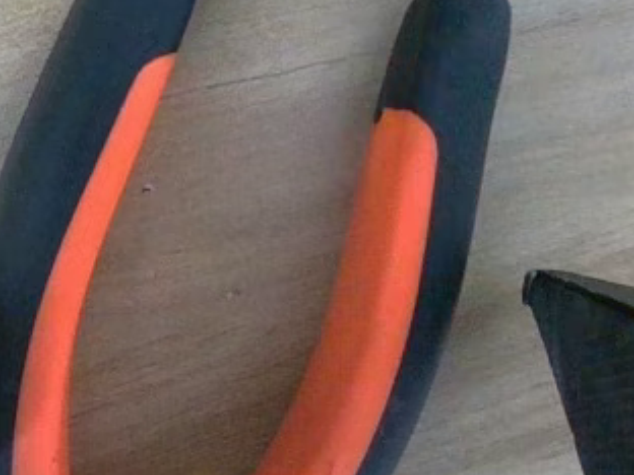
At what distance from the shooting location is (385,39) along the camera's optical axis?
0.357 ft

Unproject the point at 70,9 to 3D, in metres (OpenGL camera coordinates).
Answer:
(-0.031, 0.029, -0.097)

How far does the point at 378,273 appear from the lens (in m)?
0.095

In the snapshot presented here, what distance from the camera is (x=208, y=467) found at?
10.5cm

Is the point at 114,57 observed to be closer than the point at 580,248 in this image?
Yes

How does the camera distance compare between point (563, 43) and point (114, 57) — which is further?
point (563, 43)

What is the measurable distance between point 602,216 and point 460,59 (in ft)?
0.113

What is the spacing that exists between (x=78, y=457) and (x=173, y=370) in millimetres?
17

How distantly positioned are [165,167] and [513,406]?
0.058 meters

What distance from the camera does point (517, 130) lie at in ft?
0.375

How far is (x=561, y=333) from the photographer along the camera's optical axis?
0.095m

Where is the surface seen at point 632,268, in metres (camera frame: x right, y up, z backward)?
(0.044, -0.004, -0.120)

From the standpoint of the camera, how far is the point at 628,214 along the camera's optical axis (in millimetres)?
120

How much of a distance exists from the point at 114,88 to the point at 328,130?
31 mm

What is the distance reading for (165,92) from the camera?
10.1 cm

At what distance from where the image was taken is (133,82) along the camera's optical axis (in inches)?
3.46

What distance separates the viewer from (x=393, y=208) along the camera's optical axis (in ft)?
0.315

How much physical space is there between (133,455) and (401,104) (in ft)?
0.185

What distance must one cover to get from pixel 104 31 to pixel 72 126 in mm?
12

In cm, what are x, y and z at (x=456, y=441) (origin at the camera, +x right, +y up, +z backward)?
(1.9, -2.8, -11.3)

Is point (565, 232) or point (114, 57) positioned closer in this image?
point (114, 57)
